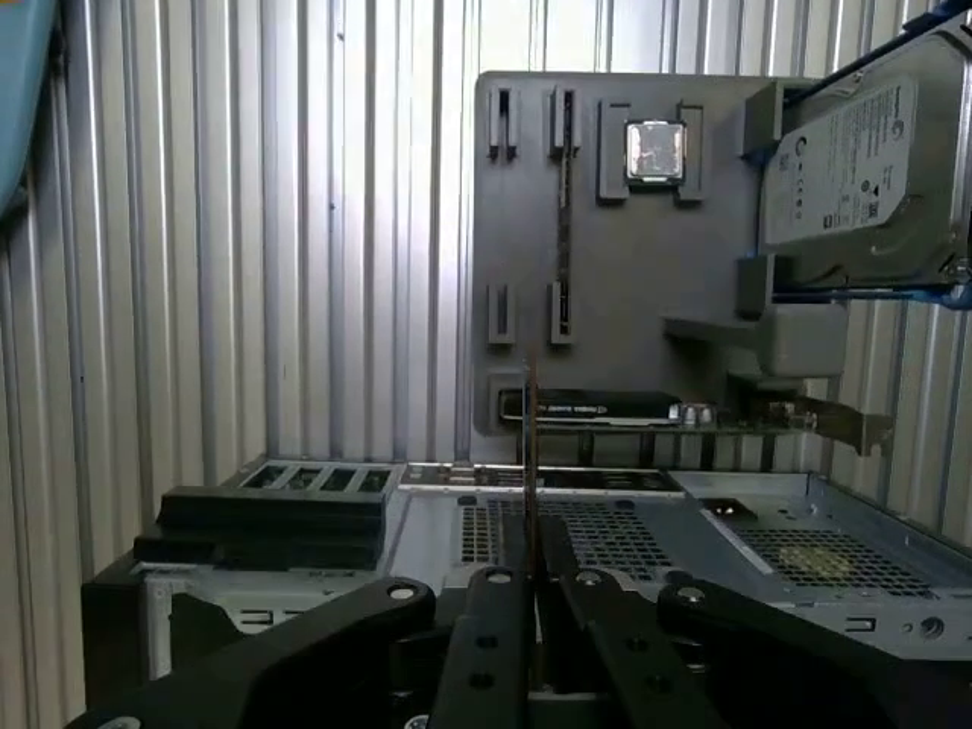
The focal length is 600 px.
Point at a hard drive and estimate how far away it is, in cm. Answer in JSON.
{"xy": [866, 181], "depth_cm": 26.1}
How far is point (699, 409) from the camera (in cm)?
30.7
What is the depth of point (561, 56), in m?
0.350
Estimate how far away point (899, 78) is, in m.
0.242
